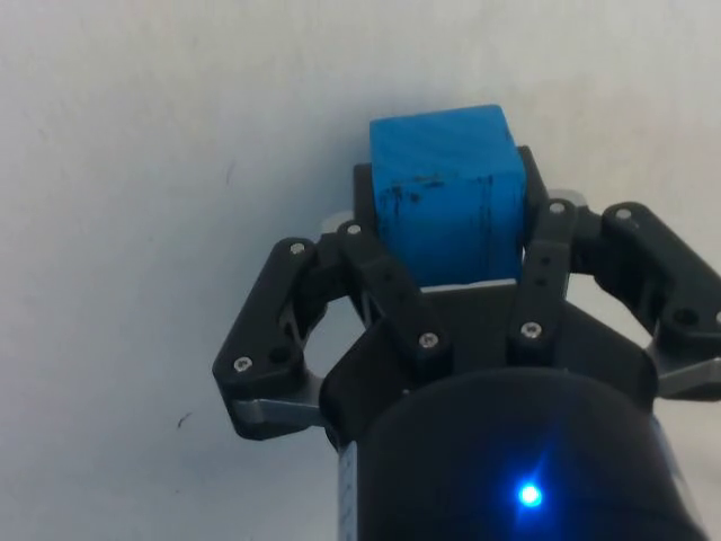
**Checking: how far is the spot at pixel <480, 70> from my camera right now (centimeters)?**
Maybe 29.4 centimeters.

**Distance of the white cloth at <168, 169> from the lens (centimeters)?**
Maybe 31.9 centimeters.

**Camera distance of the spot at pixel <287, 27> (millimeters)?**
I'd estimate 282 millimeters.

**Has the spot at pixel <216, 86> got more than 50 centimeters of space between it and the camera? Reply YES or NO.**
NO.

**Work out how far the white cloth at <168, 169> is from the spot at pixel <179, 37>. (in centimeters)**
Around 6.2 centimeters, point to point.

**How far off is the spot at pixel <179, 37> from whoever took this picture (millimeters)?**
About 284 millimeters from the camera.

